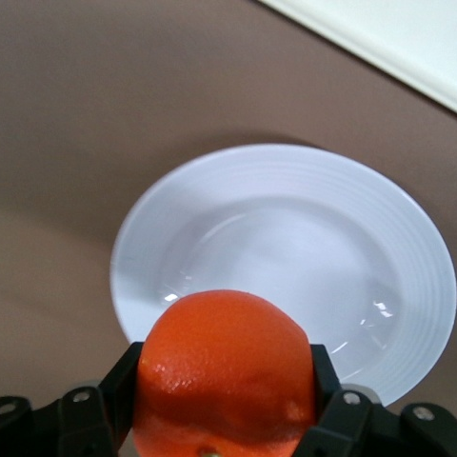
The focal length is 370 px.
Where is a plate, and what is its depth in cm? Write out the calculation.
Location: (300, 228)
Endpoints: (125, 220), (455, 302)
Size in pixels = √((455 - 125)² + (302 - 220)²) = 340 px
True size ≈ 20.1 cm
Depth = focal length · true size / size in pixels = 370 · 20.1 / 340 = 21.9 cm
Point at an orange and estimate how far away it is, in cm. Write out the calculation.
Location: (226, 378)
Endpoints: (137, 373), (312, 373)
Size in pixels = 312 - 137 = 175 px
True size ≈ 6.2 cm
Depth = focal length · true size / size in pixels = 370 · 6.2 / 175 = 13.1 cm
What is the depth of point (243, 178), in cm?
20.4
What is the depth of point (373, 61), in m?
0.19
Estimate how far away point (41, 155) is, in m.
0.25
